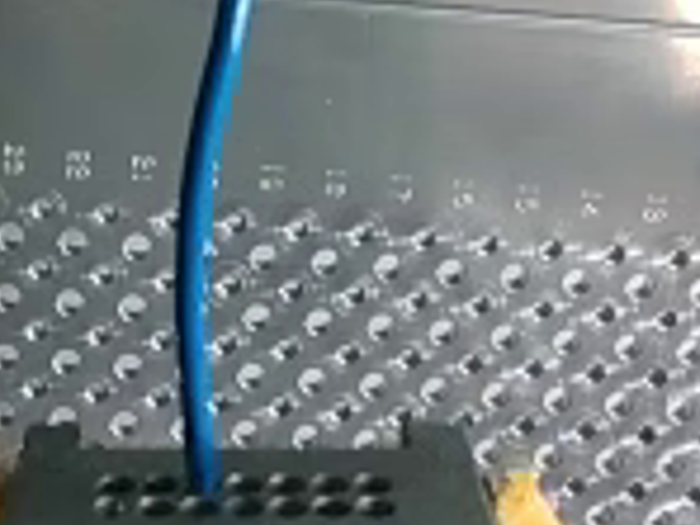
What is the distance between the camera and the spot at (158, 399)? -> It's roughly 45.8cm from the lens.
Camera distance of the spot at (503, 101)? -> Close to 44.2cm.
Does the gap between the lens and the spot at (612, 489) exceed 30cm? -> yes
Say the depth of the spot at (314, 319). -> Approximately 45.7cm.
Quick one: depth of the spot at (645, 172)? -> Somewhere near 45.2cm.
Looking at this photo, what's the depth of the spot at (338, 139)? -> The spot at (338, 139) sits about 44.0cm away.
